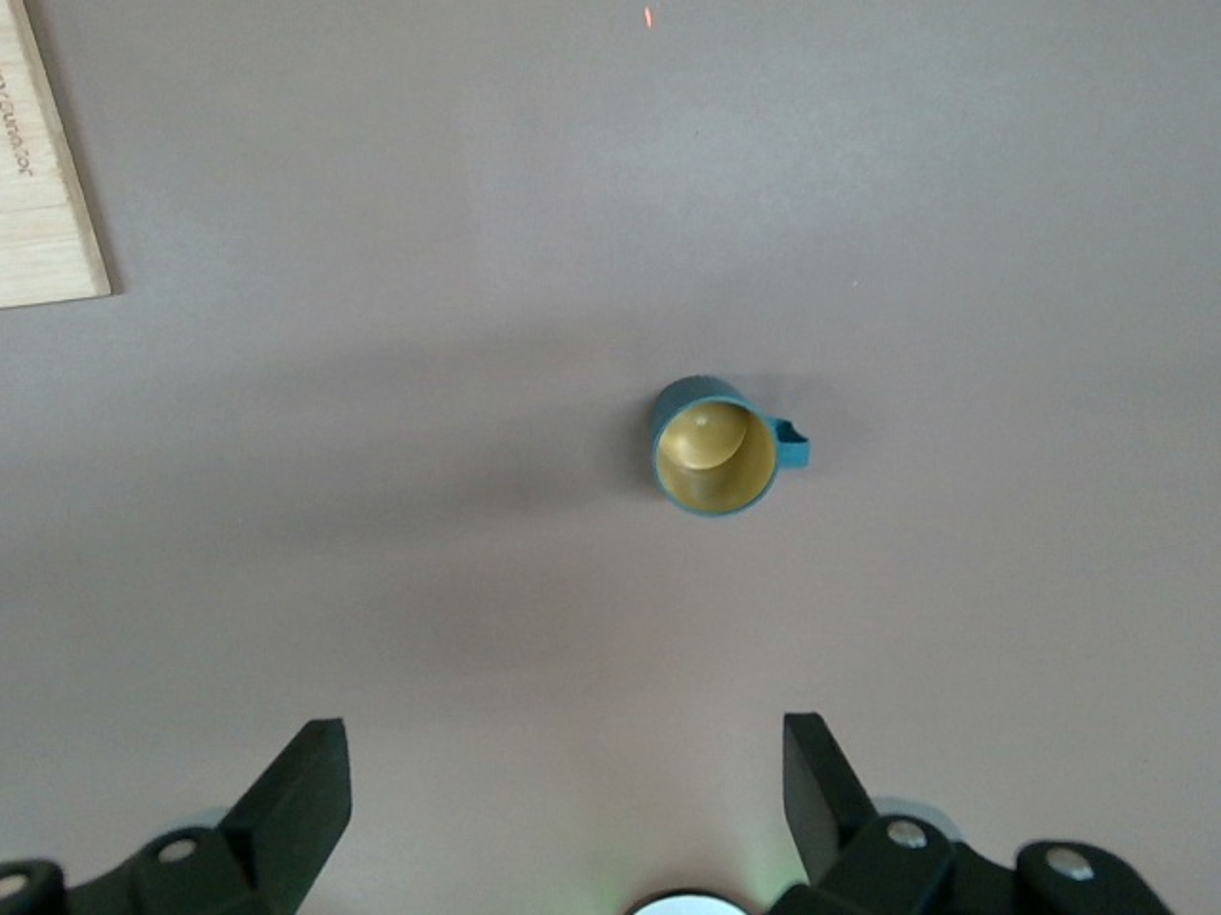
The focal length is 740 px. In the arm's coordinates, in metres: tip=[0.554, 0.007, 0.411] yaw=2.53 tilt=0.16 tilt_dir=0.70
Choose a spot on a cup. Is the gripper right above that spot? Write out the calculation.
Cup: pixel (722, 452)
Going straight down, the gripper lands at: (617, 394)
Gap right in the image ~ 0.079 m
Gap up in the image ~ -0.043 m
Image right, in the arm's axes = (cos(yaw), sin(yaw)) = (cos(2.53), sin(2.53)) = (-0.819, 0.574)
Image up, in the arm's axes = (-sin(yaw), cos(yaw)) = (-0.574, -0.819)
Move = gap right * image right + gap up * image up = 0.079 * (-0.819, 0.574) + (-0.043) * (-0.574, -0.819) = (-0.040, 0.081) m
Target = tip + move = (0.554, 0.007) + (-0.040, 0.081) = (0.514, 0.088) m
Distance to move = sqrt((-0.040)**2 + 0.081**2) = 0.090 m
Lined up (within 0.02 m)? 0.090 >= 0.02, so no
